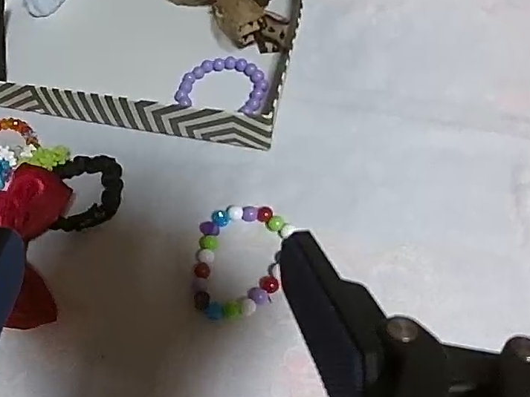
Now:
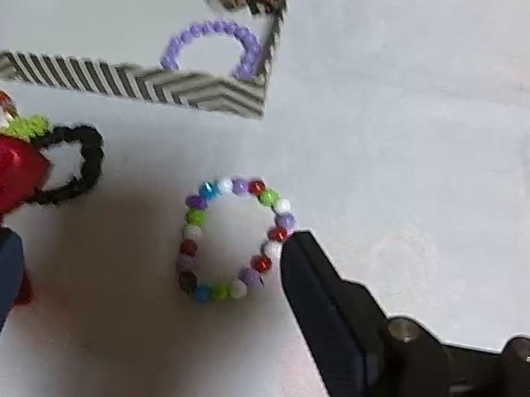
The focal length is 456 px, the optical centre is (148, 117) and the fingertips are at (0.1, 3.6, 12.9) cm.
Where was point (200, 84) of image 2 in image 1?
[212, 120]
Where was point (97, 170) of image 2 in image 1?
[117, 198]
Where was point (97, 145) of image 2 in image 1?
[116, 176]
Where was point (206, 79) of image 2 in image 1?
[218, 114]
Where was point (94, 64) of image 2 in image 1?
[113, 99]
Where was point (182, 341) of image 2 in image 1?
[192, 352]
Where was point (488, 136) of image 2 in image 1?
[482, 163]
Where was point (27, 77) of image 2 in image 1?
[47, 109]
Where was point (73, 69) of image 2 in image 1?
[93, 103]
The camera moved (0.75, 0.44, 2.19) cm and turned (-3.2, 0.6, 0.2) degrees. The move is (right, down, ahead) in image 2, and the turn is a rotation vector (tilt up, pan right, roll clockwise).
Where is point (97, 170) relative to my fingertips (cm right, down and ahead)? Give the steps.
In image 1: (117, 198)
Lens distortion: small
Without the rotation = (117, 198) rotated by (3.2, -0.6, -0.2) degrees = (113, 172)
Shift in x = 113 − 97 = 16 px
Pixels from centre = 113 − 148 = -35 px
Depth = (focal length × move right − pixels from centre × move ahead) ÷ shift = (456 × 0.75 − (-35) × 2.19) ÷ 16 = (342 − (-76.65)) ÷ 16 = 418.65 ÷ 16 = 26.2 cm
Right of the camera = (x − centre x) × depth ÷ focal length = (97 − 148) × 26.2 ÷ 456 = -2.9 cm
Down from the camera = (y − centre y) × depth ÷ focal length = (170 − 117) × 26.2 ÷ 456 = 3.0 cm
Offset = (right, down, depth) − fingertips = (-2.9, 3.0, 26.2) − (0.1, 3.6, 12.9) = (-3.0, -0.6, 13.3) cm
If I closed now, would that point be between the fingertips? no
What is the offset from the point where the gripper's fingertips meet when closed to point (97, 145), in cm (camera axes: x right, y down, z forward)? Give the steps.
In image 1: (116, 176)
Lens distortion: small
Without the rotation = (116, 176) rotated by (3.2, -0.6, -0.2) degrees = (112, 150)
Shift in x = 112 − 97 = 15 px
Pixels from centre = 112 − 148 = -36 px
Depth = (focal length × move right − pixels from centre × move ahead) ÷ shift = (456 × 0.75 − (-36) × 2.19) ÷ 15 = (342 − (-78.84)) ÷ 15 = 420.84 ÷ 15 = 28.1 cm
Right of the camera = (x − centre x) × depth ÷ focal length = (97 − 148) × 28.1 ÷ 456 = -3.1 cm
Down from the camera = (y − centre y) × depth ÷ focal length = (145 − 117) × 28.1 ÷ 456 = 1.7 cm
Offset = (right, down, depth) − fingertips = (-3.1, 1.7, 28.1) − (0.1, 3.6, 12.9) = (-3.2, -1.9, 15.2) cm
If I closed now, would that point be between the fingertips? no
